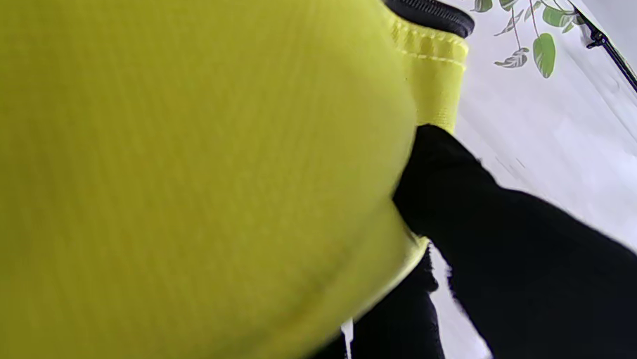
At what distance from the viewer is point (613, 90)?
2.865 feet

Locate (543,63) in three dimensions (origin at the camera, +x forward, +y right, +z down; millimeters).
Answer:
(816, 494, -254)

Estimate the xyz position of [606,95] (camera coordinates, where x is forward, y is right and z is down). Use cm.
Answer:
(86.0, 67.0, -19.5)

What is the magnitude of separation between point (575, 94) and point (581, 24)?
0.670 ft

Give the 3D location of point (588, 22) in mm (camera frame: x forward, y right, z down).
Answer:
(888, 652, -378)

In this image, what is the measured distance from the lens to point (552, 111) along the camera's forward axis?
782mm

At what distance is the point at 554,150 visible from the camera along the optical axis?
0.749 meters

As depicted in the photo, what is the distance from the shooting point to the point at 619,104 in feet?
2.846

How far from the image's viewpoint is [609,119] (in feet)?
2.756

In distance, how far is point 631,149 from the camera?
2.745ft

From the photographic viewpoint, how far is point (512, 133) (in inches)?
28.33

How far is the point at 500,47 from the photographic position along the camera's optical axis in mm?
783

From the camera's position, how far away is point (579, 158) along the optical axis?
0.767 m
